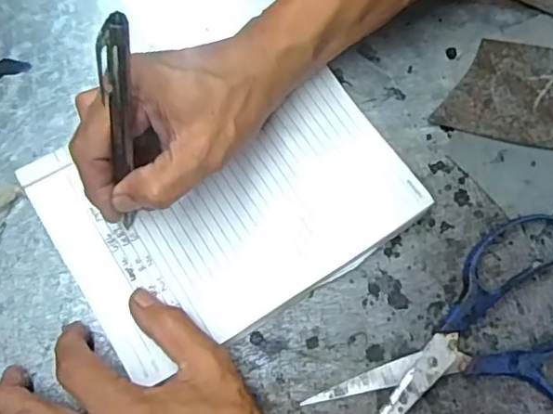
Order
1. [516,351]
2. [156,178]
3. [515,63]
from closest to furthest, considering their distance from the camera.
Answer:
[156,178] < [516,351] < [515,63]

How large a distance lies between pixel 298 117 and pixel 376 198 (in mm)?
70

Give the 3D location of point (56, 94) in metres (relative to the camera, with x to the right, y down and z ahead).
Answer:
(-0.141, -0.072, 0.367)

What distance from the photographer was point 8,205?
1.123 feet

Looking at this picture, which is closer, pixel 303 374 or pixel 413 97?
pixel 303 374

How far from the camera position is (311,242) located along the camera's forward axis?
33.5 centimetres

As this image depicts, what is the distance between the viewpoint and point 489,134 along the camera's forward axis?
35.9 cm

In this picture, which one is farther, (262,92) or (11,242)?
(11,242)

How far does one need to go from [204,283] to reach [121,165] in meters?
0.08

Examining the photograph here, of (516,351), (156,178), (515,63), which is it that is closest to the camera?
(156,178)

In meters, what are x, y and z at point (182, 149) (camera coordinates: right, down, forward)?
(-0.047, -0.029, 0.292)

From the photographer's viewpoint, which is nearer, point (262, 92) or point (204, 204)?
point (262, 92)

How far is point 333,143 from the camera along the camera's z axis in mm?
354

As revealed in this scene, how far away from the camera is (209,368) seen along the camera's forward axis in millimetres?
292

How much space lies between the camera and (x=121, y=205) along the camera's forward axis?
30.7 cm

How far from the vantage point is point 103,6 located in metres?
0.38

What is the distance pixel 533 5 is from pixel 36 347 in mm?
373

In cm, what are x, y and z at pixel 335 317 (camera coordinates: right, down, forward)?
(3.4, 6.4, 33.5)

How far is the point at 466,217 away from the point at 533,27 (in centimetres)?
13.4

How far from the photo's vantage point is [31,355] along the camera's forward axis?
32.5cm

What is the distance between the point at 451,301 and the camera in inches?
13.27

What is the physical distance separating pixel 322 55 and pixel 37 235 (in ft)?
0.65

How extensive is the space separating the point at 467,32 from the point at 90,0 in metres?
0.25
